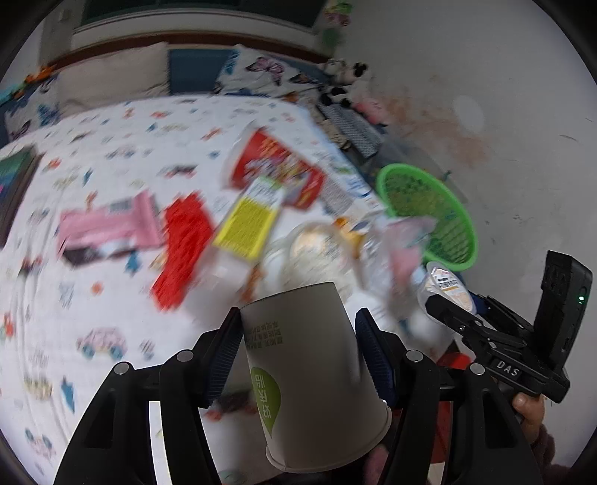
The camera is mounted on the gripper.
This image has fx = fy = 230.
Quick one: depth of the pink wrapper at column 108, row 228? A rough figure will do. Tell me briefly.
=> From the lens, the pink wrapper at column 108, row 228 is about 17 centimetres away.
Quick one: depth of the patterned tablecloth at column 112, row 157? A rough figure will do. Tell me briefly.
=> From the lens, the patterned tablecloth at column 112, row 157 is about 24 centimetres away.
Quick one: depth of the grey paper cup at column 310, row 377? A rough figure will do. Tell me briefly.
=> From the lens, the grey paper cup at column 310, row 377 is about 8 centimetres away.
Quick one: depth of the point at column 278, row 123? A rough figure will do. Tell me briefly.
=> From the lens, the point at column 278, row 123 is about 45 centimetres away.
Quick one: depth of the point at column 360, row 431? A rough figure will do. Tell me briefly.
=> From the lens, the point at column 360, row 431 is about 7 centimetres away.
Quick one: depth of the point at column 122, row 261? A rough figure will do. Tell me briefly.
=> From the lens, the point at column 122, row 261 is about 18 centimetres away.
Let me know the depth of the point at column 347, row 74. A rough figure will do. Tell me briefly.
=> The point at column 347, row 74 has a depth from the camera of 104 centimetres.
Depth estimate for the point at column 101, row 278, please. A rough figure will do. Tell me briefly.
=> The depth of the point at column 101, row 278 is 16 centimetres.
